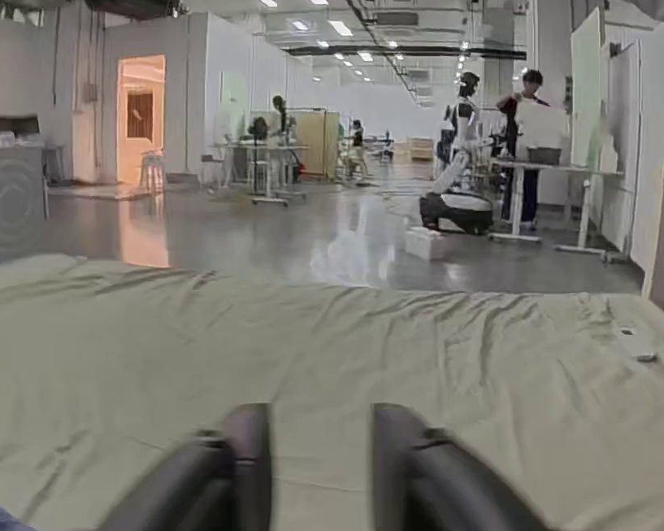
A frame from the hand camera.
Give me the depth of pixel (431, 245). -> 11.2 feet
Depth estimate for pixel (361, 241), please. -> 13.3 feet
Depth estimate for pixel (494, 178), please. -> 15.1 feet
